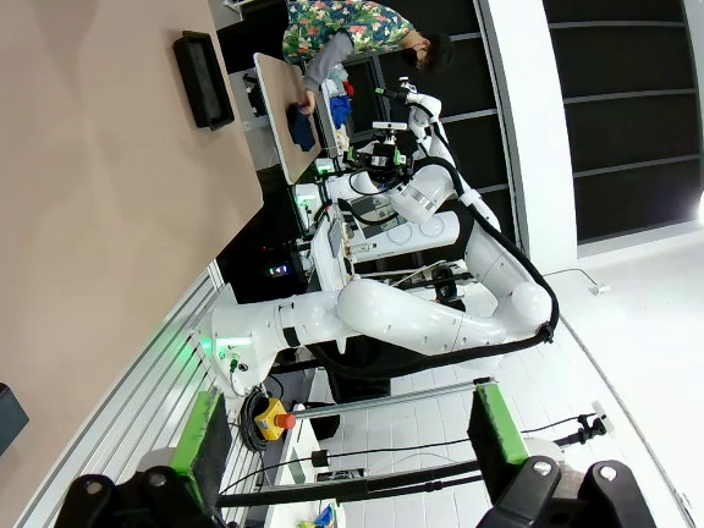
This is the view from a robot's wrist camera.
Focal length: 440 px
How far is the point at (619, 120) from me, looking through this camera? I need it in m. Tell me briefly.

The scene depth at the point at (619, 120) is 4.44 m.

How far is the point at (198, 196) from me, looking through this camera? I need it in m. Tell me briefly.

The scene depth at the point at (198, 196) is 0.68 m.

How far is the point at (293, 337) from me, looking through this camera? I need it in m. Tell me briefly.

The scene depth at the point at (293, 337) is 0.91 m.

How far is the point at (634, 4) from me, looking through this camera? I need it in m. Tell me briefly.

The scene depth at the point at (634, 4) is 3.91 m.

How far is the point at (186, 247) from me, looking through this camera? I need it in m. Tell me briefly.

The scene depth at the point at (186, 247) is 0.60 m.

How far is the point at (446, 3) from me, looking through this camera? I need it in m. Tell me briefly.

The scene depth at the point at (446, 3) is 4.09 m.

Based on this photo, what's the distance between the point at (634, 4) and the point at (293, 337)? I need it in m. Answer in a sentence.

Going straight from the point at (634, 4) to the point at (293, 337) covers 5.70 m.

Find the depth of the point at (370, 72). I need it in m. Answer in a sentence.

In camera coordinates, the point at (370, 72) has a depth of 4.39 m.

